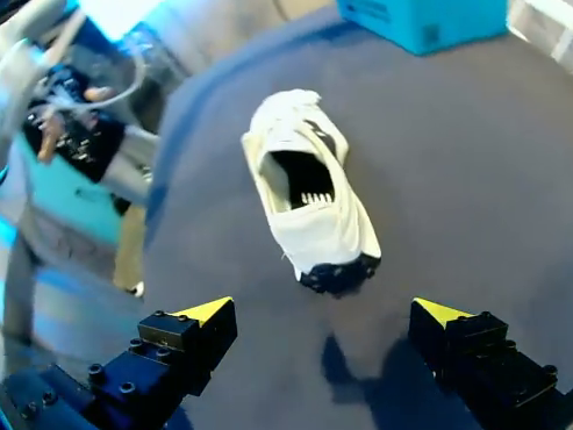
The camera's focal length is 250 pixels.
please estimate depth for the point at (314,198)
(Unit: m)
roughly 0.255 metres

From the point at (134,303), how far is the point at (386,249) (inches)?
roughly 30.3 inches

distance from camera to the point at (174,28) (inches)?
roughly 53.6 inches

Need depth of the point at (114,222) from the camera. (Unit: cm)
roughly 206.6 centimetres

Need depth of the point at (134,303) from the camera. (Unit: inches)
roughly 25.3 inches

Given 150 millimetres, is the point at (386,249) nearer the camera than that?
no

